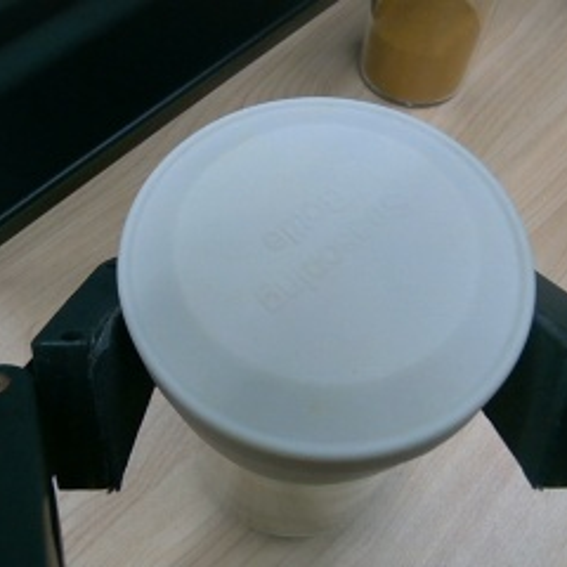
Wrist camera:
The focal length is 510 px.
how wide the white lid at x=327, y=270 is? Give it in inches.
2.6 inches
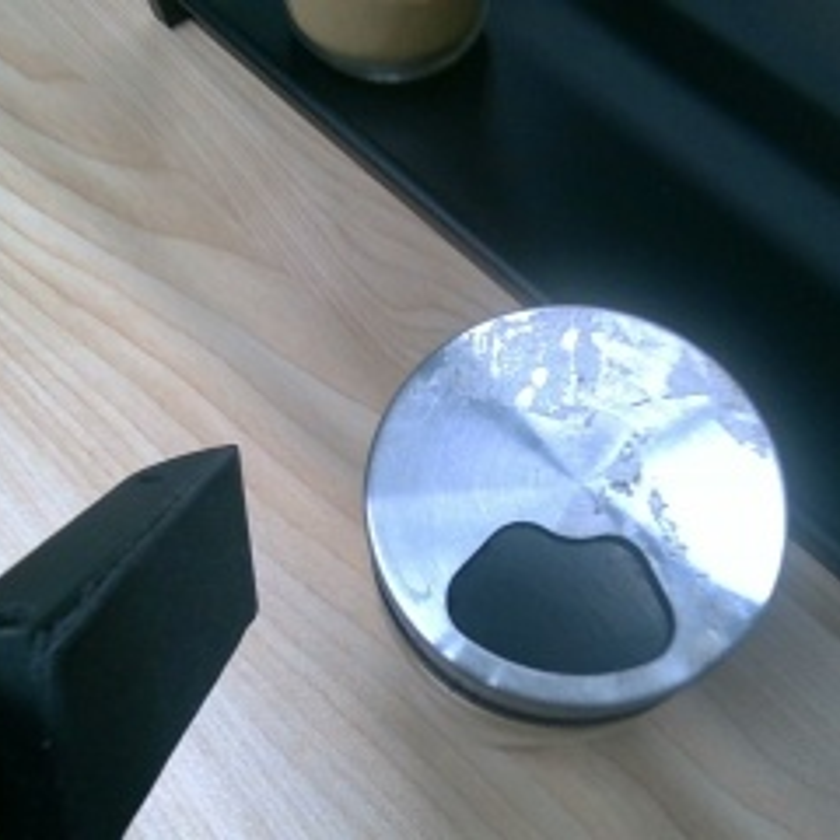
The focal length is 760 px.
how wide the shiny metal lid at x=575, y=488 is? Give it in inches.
2.5 inches
